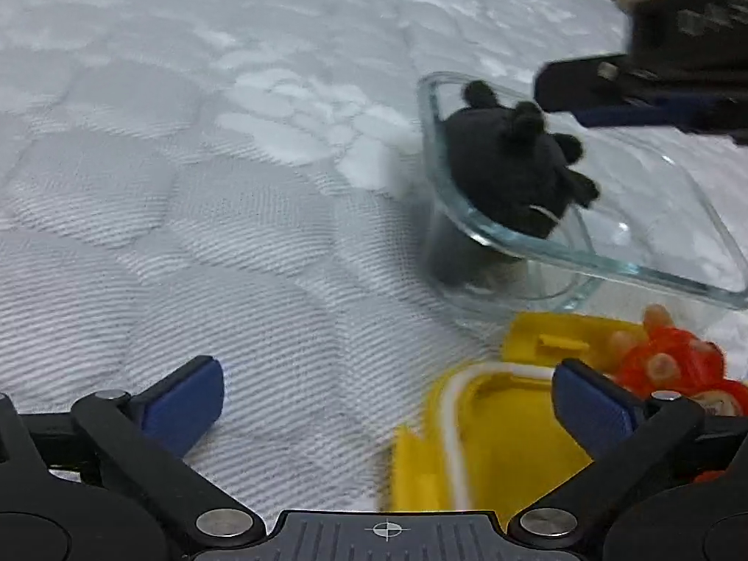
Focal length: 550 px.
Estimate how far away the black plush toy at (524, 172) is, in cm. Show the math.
True size ≈ 7.0 cm
Edges: (454, 113), (568, 208)
Apparent size = √((568 − 454)² + (208 − 113)²) = 148 px
Depth = focal length × true size / apparent size = 550 × 7.0 / 148 = 26.0 cm
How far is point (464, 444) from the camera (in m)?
0.182
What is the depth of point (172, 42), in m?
0.318
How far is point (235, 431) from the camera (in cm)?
15.9
